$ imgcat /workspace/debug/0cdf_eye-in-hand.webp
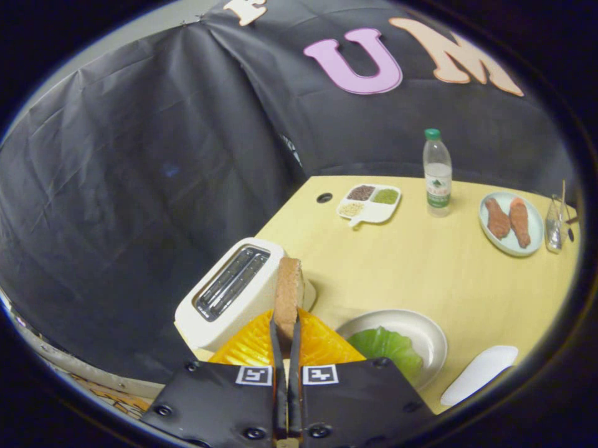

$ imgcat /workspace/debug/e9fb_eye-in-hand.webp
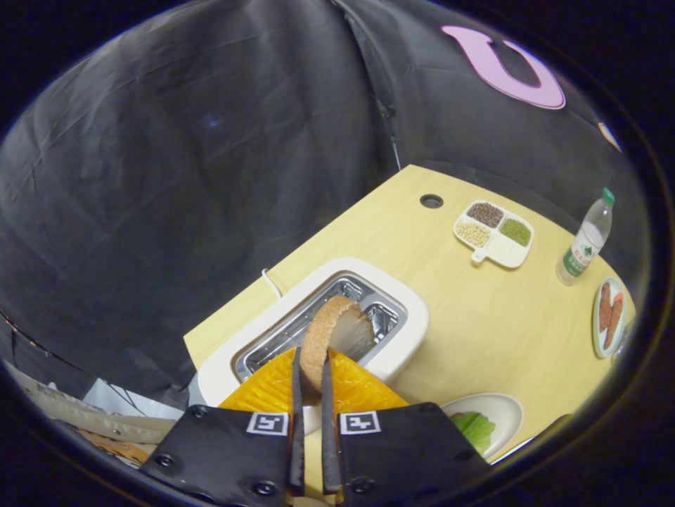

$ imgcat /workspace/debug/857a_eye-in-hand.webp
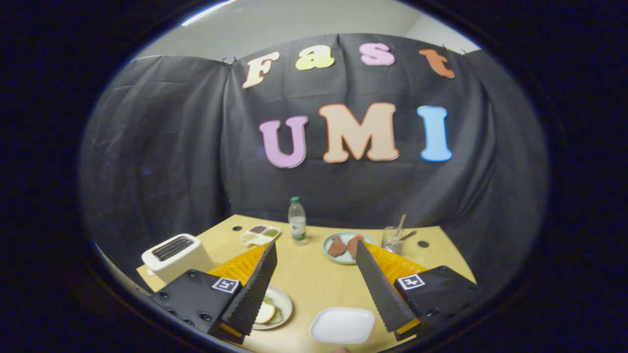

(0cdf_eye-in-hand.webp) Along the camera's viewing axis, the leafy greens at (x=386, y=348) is 21.5 cm out.
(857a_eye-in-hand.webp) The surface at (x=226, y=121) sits 87.6 cm from the camera.
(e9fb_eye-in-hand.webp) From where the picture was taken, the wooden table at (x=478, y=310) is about 29.3 cm away.
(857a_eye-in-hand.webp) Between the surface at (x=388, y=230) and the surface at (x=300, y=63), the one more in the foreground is the surface at (x=388, y=230).
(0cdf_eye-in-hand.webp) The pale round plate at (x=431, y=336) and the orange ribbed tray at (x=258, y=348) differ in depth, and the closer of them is the orange ribbed tray.
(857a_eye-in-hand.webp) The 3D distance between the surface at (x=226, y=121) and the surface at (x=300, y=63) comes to 64.0 cm.
